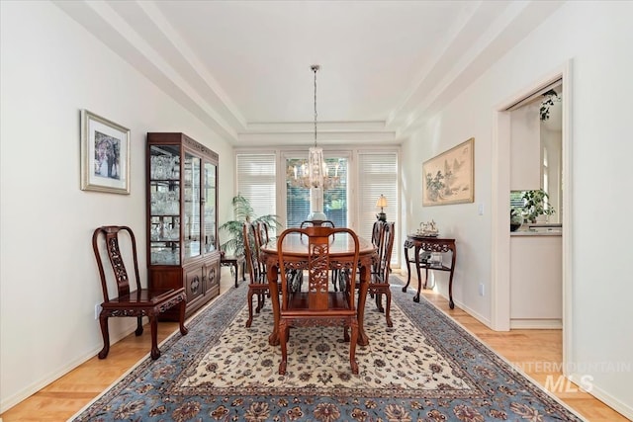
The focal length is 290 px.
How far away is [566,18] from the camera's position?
202 cm

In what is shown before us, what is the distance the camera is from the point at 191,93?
357 cm

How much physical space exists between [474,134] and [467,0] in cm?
138

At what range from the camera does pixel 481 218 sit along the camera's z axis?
3066mm

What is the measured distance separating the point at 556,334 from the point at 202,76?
4.50 metres

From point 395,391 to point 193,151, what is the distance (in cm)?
310

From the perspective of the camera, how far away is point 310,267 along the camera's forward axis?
2.03m

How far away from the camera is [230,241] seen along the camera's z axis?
17.1ft

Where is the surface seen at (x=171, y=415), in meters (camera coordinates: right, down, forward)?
(-0.81, 1.14, 1.61)

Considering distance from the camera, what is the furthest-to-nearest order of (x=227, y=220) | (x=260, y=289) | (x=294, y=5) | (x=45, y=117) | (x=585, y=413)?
(x=227, y=220) > (x=260, y=289) > (x=294, y=5) > (x=45, y=117) > (x=585, y=413)

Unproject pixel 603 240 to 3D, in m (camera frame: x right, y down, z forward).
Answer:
(1.74, 0.18, 1.75)

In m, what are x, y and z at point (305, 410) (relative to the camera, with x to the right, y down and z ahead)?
(-0.06, 1.14, 1.65)

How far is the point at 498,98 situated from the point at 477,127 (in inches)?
16.9

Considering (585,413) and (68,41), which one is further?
(68,41)

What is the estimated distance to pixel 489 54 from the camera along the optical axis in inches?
104

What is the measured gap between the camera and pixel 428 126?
4.56 metres

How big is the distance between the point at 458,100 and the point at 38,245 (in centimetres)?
425

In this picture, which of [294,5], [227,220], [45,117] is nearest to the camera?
[45,117]

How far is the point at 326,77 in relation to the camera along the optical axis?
358 cm

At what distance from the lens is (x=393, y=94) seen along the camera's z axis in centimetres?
416

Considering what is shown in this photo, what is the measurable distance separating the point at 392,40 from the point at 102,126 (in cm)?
274

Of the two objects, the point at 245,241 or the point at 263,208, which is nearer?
the point at 245,241

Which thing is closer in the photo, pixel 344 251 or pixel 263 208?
pixel 344 251
